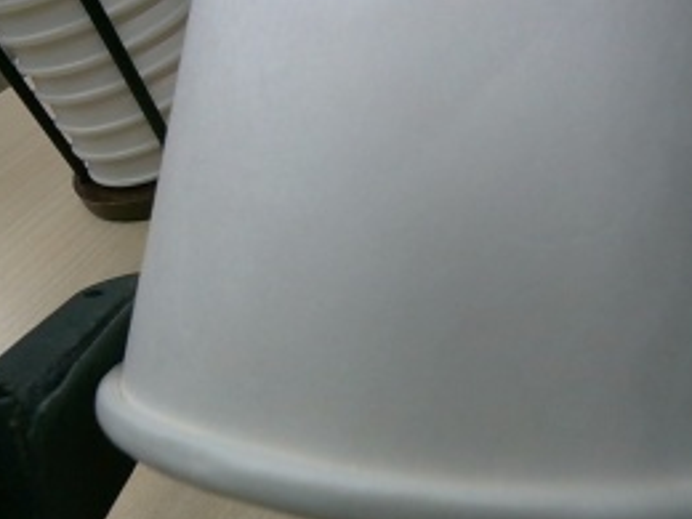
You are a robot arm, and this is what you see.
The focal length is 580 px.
<question>Is point 54,296 further away from the camera than point 139,357? Format: JSON</question>
<answer>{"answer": true}</answer>
<question>Which is closer: point 110,121, point 49,435? Format: JSON</question>
<answer>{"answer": "point 49,435"}</answer>
<question>what is distance of point 171,379 to the camera
(Unit: cm) Format: JSON</question>
<answer>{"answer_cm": 6.1}</answer>
<question>Which one is farther, camera-wise: point 94,17 or point 171,517? Format: JSON</question>
<answer>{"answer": "point 94,17"}</answer>
